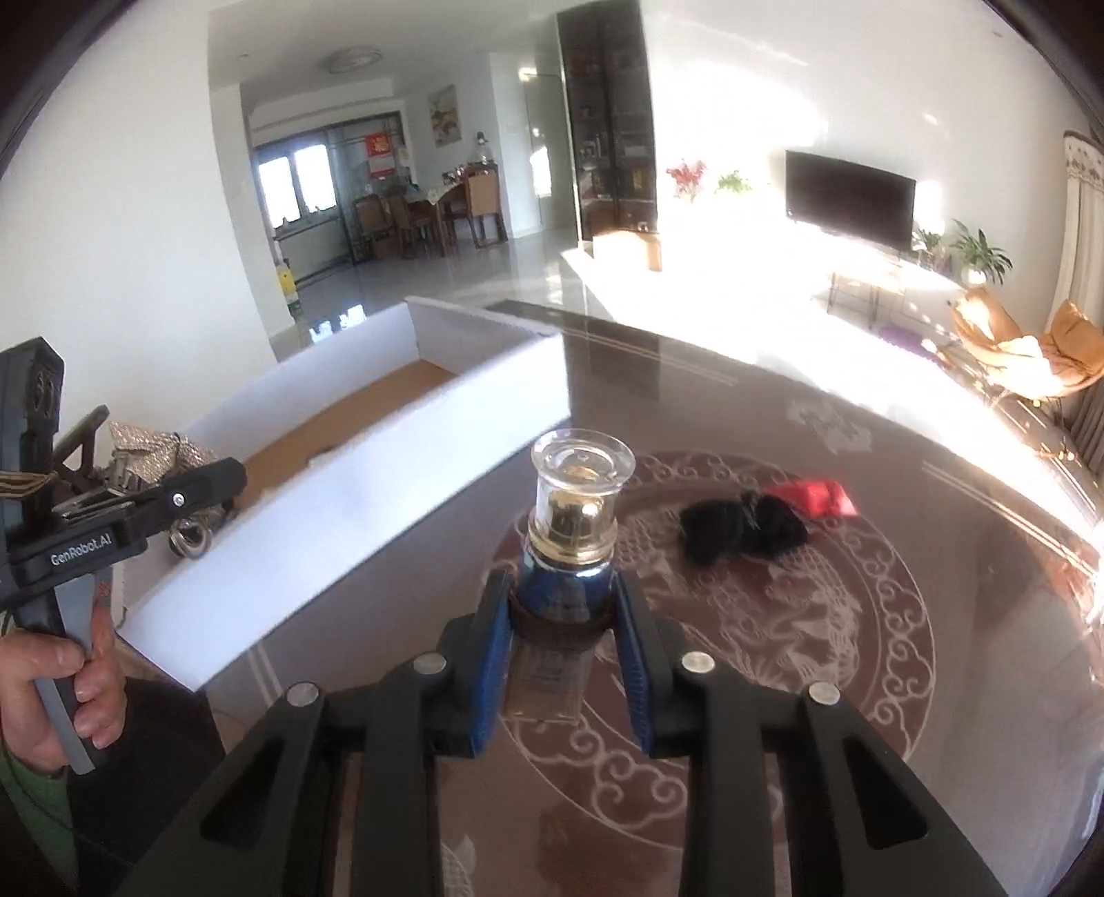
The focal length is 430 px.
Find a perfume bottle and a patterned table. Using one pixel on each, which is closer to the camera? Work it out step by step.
Perfume bottle: pixel (572, 524), depth ~ 9.8 cm
Patterned table: pixel (793, 655), depth ~ 22.2 cm
Comparison: 9.8 < 22.2
Answer: perfume bottle
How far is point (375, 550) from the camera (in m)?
0.327
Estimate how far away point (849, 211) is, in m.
1.817
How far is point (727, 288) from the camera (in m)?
2.468
